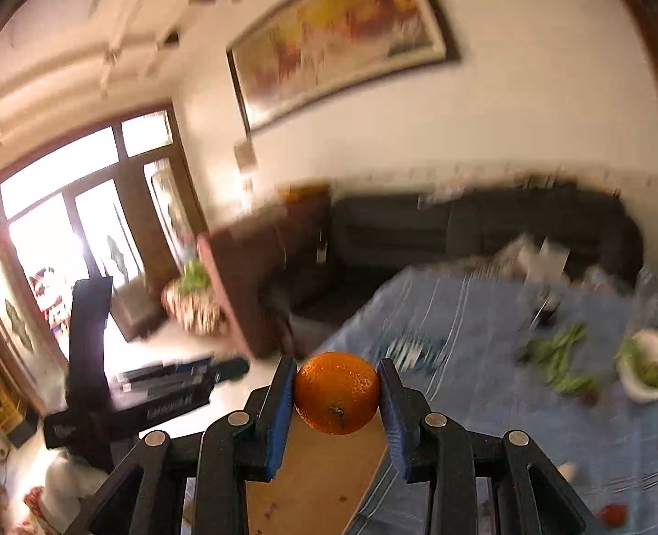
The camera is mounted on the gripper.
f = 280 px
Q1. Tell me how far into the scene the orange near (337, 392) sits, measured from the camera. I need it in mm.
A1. 96 millimetres

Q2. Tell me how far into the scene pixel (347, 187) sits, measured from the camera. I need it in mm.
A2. 1987 millimetres

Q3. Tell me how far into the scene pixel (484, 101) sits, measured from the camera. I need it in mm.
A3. 1156 millimetres

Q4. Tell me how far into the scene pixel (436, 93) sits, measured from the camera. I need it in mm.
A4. 1302 millimetres

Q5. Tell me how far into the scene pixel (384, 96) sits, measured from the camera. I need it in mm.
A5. 1498 millimetres

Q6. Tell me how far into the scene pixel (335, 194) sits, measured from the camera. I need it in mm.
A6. 2061 millimetres

